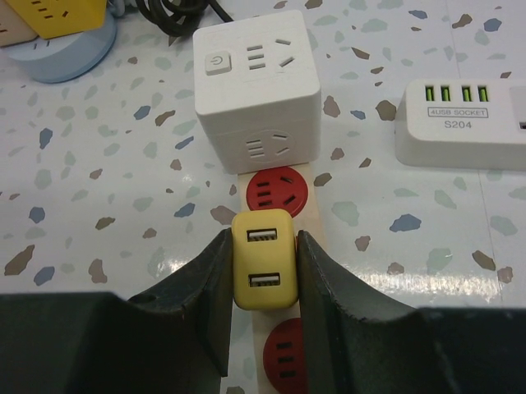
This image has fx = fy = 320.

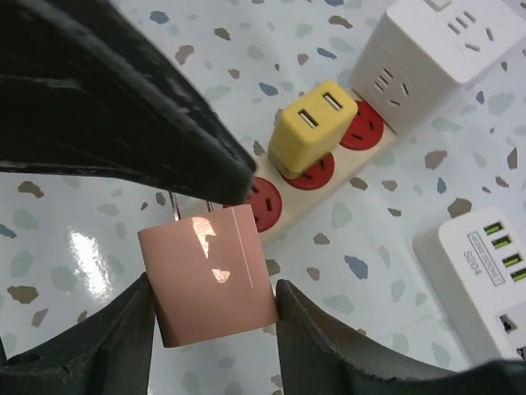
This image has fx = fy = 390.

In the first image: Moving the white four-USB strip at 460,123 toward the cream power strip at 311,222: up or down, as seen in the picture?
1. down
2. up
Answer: 1.
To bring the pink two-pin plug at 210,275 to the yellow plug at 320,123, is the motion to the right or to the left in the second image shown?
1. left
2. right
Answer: 2.
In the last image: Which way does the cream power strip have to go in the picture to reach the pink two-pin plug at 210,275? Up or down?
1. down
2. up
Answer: 1.
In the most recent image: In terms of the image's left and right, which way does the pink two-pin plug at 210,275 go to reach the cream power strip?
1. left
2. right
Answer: 2.
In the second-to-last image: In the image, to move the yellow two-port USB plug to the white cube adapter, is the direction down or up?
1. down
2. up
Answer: 2.
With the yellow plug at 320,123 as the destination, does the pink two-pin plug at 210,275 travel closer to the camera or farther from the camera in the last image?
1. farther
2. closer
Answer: 1.
